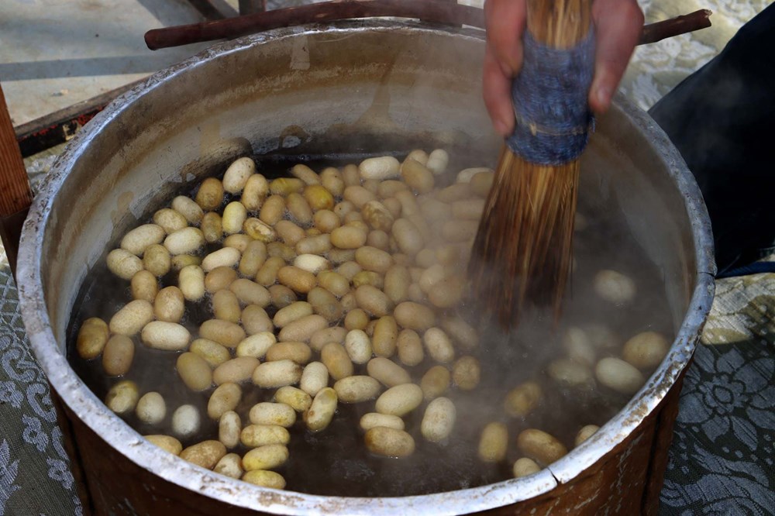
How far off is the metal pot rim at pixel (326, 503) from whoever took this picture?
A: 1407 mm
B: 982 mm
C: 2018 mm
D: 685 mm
D
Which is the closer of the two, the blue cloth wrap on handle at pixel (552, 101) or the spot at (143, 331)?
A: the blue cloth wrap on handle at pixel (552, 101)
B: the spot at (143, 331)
A
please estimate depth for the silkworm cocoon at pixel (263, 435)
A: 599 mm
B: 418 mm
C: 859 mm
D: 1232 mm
C
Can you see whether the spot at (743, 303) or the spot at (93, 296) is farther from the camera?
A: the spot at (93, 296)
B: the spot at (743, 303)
B
